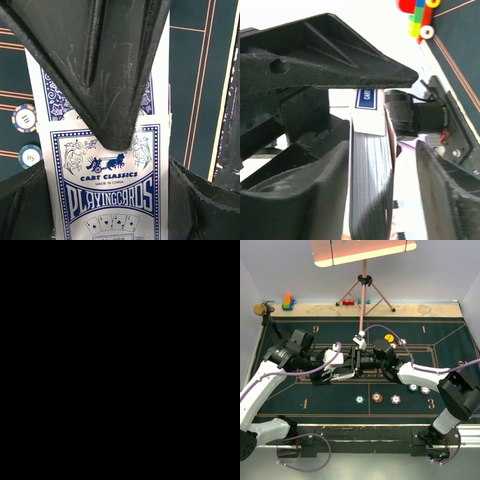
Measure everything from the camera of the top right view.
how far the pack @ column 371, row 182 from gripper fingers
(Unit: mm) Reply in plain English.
The pack @ column 371, row 182 is located 33 millimetres from the end effector's fingertips.

